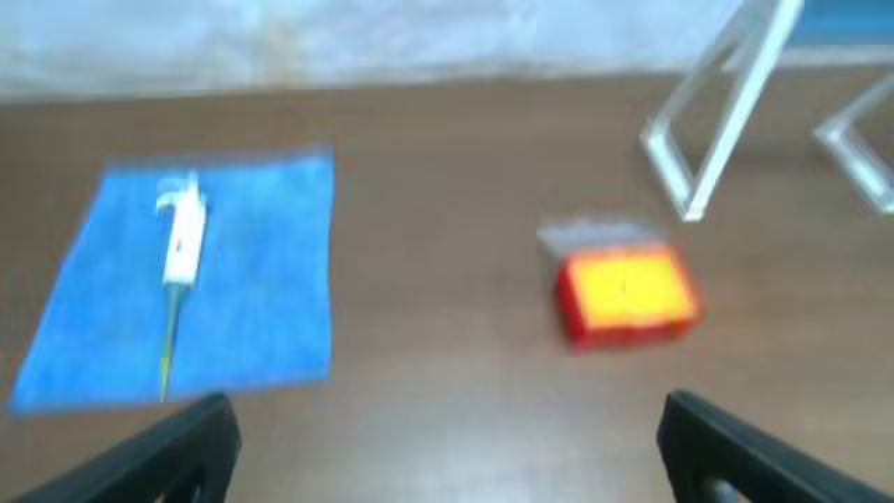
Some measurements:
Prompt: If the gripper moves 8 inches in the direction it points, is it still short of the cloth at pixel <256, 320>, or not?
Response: yep

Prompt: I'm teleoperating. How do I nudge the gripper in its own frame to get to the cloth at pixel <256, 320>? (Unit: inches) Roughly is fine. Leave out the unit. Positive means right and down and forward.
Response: [-8, 8, 12]

